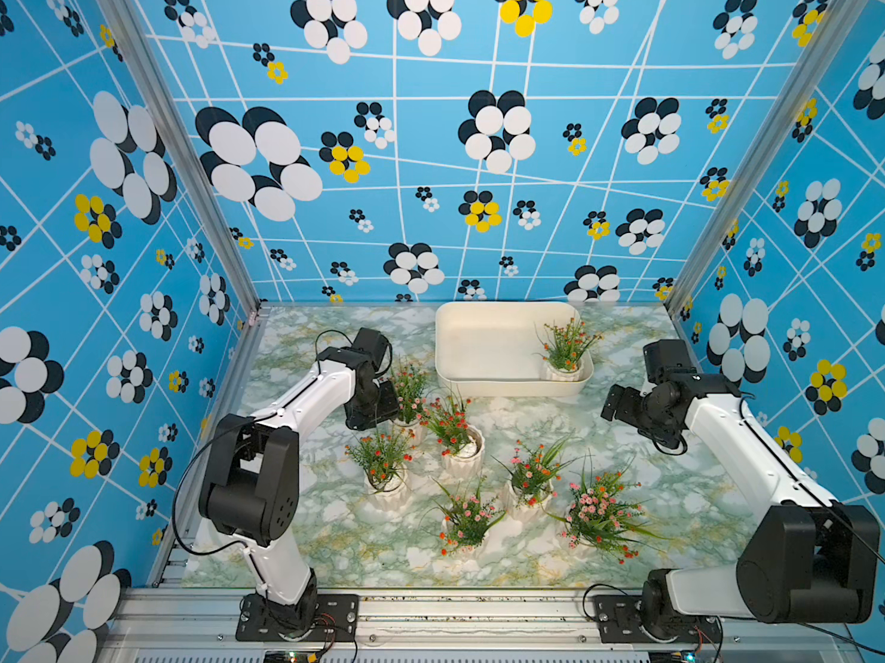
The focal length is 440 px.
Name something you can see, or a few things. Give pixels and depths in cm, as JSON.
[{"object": "orange potted gypsophila", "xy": [565, 345], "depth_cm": 99.7}, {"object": "aluminium front rail frame", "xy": [405, 636], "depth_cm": 74.5}, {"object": "white plastic storage box", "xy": [494, 350], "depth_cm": 116.7}, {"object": "pink potted gypsophila front", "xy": [468, 517], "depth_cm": 73.6}, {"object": "pink potted gypsophila large", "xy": [601, 515], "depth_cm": 71.4}, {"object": "pink potted gypsophila", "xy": [530, 490], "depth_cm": 78.3}]
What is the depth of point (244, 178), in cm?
97.5
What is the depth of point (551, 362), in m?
0.983
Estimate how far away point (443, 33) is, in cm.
77.7
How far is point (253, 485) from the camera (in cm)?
49.9
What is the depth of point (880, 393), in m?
0.683
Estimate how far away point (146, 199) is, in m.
0.842
